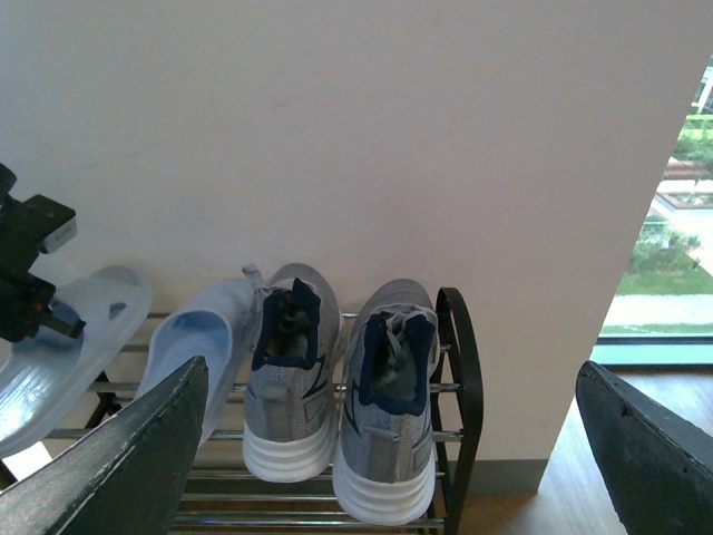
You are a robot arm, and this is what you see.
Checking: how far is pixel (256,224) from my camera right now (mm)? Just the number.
540

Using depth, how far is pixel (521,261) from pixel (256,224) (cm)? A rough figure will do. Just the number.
33

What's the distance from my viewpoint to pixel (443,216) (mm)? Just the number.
532

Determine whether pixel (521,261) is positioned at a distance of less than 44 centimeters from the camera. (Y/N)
N.

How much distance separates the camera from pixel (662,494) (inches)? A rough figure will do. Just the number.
3

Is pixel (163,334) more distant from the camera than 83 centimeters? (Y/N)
N.

